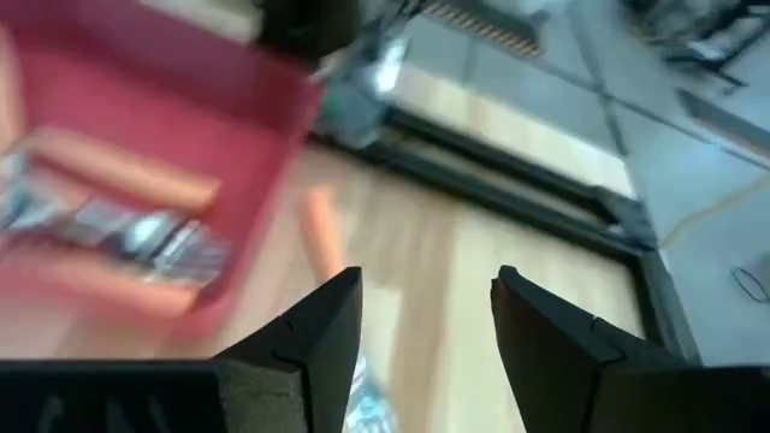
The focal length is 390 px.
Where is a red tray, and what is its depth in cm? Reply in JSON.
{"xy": [137, 79], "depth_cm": 29.9}
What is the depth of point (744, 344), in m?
1.575
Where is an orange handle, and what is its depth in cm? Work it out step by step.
Position in the image: (175, 188)
Endpoints: (29, 139), (212, 200)
Size in pixels = √((212 - 29)² + (200 - 139)²) = 193 px
Actual size ≈ 12.0 cm
Distance = focal length × actual size / size in pixels = 390 × 12.0 / 193 = 24.2 cm
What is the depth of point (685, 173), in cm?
224.3
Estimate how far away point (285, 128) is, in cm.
31.2
